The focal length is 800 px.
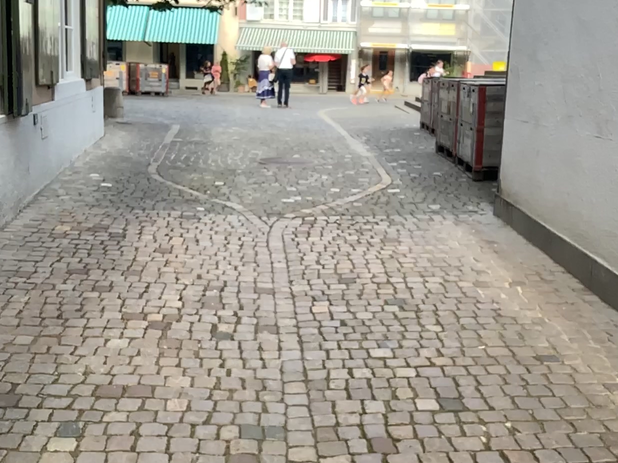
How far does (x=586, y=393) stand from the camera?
3.20 m

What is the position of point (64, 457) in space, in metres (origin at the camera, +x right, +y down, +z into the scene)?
(-0.78, 0.72, 2.61)

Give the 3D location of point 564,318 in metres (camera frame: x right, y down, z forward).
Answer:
(1.28, 0.44, 4.04)

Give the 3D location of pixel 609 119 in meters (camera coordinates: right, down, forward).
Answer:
(1.60, -0.59, 4.24)

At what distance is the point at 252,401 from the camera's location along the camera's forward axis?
10.1 feet

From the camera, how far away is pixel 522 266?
4988 millimetres

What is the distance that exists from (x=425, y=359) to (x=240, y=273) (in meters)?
1.51

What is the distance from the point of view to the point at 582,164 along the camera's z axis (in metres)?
4.58

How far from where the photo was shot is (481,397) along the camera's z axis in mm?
3151

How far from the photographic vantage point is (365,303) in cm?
422

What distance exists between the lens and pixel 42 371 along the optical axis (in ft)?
10.6

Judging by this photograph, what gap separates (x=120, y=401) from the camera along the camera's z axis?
9.90 ft

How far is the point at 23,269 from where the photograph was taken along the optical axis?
14.8ft
